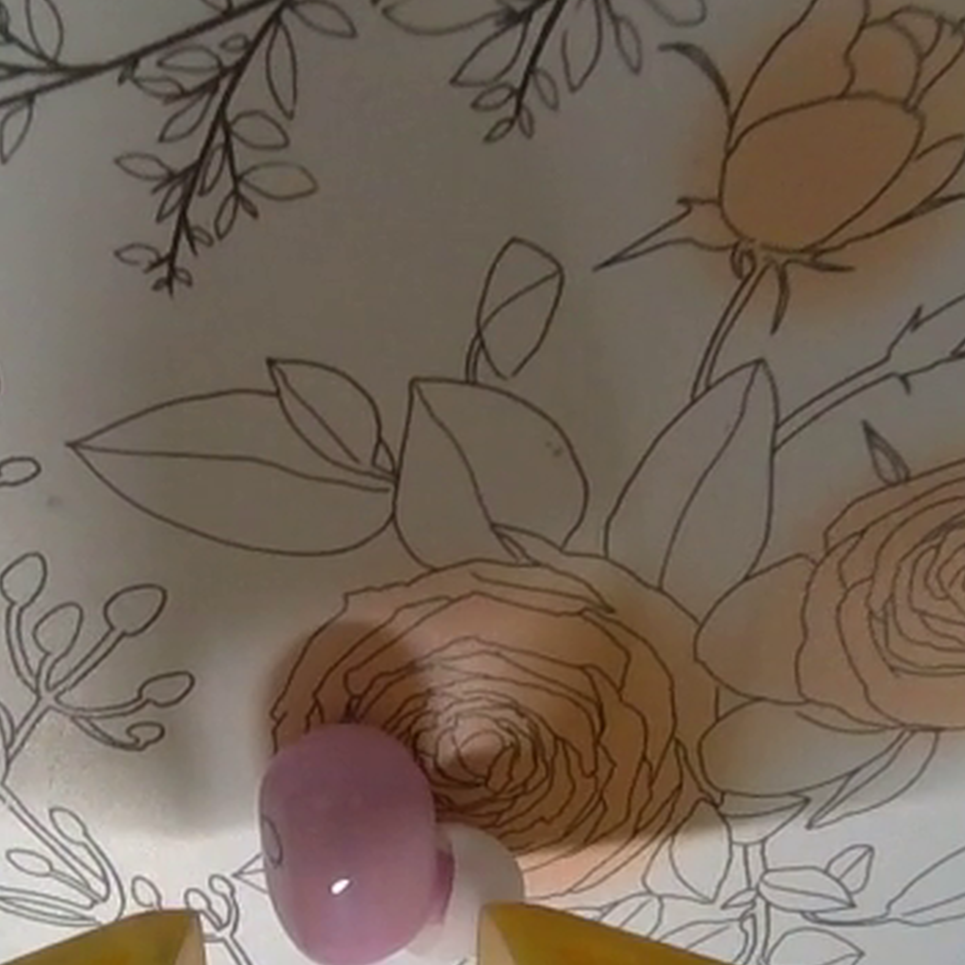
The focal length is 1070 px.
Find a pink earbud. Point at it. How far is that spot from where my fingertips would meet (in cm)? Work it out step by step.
Where the fingertips would meet: pixel (342, 955), depth ≈ 9.3 cm
Pink earbud: pixel (349, 851), depth ≈ 8.9 cm
Forward = object depth − fingertip depth = 8.9 − 9.3 = -0.4 cm
Right of the fingertips ≈ 0.1 cm
Down from the fingertips ≈ -1.0 cm
Straight-line distance = √(forward² + right² + down²) = √((-0.4)² + 0.1² + (-1.0)²) = 1.1 cm
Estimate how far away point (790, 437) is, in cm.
8.1
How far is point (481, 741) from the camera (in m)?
0.096
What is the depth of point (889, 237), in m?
0.074
